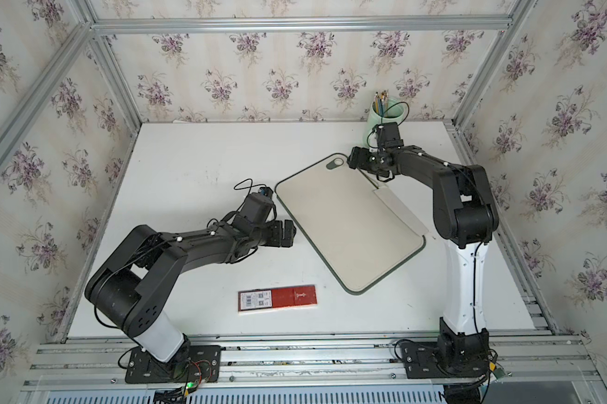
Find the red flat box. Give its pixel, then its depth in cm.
(268, 298), 82.4 cm
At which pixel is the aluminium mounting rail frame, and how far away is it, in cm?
(306, 361), 76.3 cm
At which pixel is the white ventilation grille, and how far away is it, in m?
(128, 401), 0.704 m
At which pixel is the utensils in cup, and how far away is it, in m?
(381, 100), 1.049 m
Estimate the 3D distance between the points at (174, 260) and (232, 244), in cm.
18.7
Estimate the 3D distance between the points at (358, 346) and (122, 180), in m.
0.836
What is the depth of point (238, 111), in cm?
123.5
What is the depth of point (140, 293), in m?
0.452
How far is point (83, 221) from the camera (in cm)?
95.5
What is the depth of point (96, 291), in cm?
46.1
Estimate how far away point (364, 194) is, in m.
1.021
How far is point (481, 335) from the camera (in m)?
0.652
